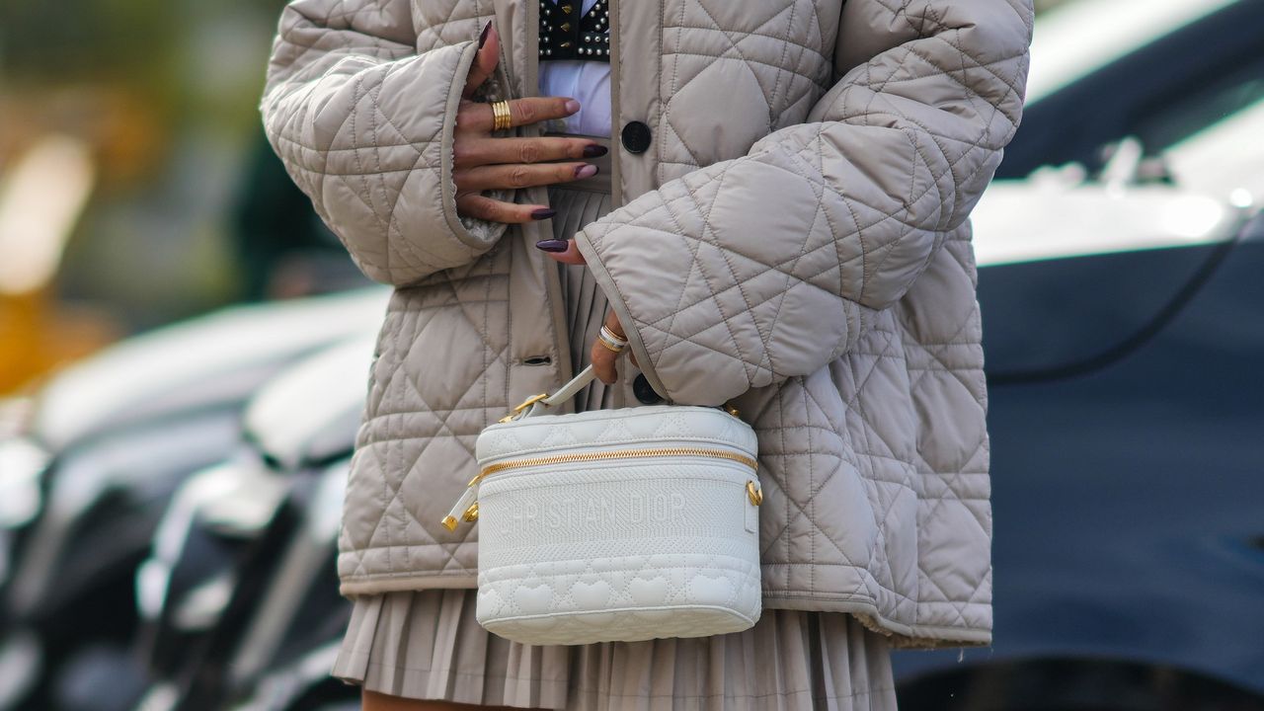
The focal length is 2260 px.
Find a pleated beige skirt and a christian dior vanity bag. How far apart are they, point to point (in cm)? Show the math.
Pleated beige skirt: at (609, 671), depth ≈ 152.0 cm
Christian dior vanity bag: at (616, 524), depth ≈ 141.3 cm
Offset in the image plane ≈ 10.7 cm
Depth offset = 152.0 − 141.3 = 10.7 cm
Total distance = √(offset in the image plane² + depth offset²) = √(10.7² + 10.7²) = 15.1 cm
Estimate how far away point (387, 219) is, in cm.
155.7
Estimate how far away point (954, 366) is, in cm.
161.6
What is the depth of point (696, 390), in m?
1.450
